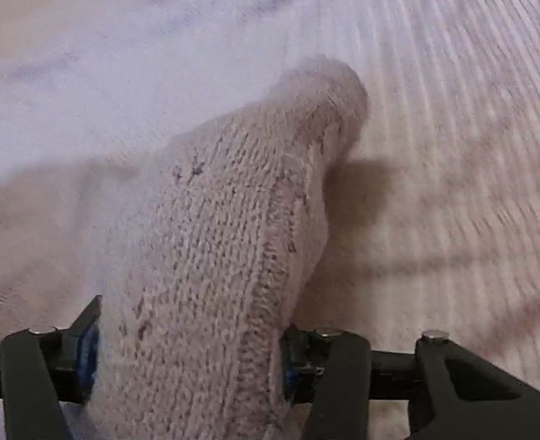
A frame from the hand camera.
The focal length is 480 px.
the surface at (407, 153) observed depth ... 25.7 cm.
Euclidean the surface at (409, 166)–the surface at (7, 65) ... 59.5 cm.
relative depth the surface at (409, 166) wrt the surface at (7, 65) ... -34.6 cm.
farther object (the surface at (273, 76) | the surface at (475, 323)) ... The surface at (273, 76).
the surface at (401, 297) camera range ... 20.5 cm.
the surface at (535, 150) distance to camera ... 23.5 cm.
